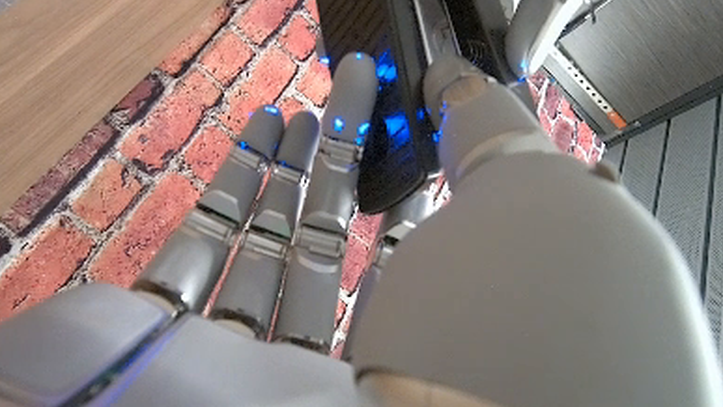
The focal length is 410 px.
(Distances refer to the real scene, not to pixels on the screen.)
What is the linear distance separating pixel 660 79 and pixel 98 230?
222.0 cm

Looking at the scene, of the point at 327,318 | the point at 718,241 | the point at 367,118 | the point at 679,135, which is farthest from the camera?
the point at 679,135

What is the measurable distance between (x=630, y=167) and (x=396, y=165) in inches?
87.84

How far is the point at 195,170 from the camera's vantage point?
609mm

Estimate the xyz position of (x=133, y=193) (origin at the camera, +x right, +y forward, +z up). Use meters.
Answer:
(-0.314, 0.560, 0.012)

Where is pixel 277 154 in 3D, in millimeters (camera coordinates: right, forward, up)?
(-29, 141, 15)

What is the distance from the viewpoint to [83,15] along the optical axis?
0.413m

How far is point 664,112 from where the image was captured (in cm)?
199.6

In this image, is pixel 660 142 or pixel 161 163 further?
pixel 660 142

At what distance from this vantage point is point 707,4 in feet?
5.536

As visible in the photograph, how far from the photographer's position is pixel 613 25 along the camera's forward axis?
73.43 inches

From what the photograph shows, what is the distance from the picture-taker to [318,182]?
0.125 meters

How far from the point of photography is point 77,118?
511 millimetres

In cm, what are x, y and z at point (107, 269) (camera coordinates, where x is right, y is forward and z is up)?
(-32.8, 51.4, -8.0)

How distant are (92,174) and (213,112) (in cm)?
19.3

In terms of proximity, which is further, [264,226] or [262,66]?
[262,66]

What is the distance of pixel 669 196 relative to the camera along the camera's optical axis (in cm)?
171.1

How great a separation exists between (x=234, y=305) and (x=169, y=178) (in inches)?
21.43

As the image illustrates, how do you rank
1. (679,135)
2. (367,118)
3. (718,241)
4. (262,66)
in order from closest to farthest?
(367,118)
(262,66)
(718,241)
(679,135)

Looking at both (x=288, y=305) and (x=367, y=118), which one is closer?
(x=288, y=305)

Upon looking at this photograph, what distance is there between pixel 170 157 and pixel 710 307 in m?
1.565

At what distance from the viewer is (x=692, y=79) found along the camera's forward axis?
1880 millimetres
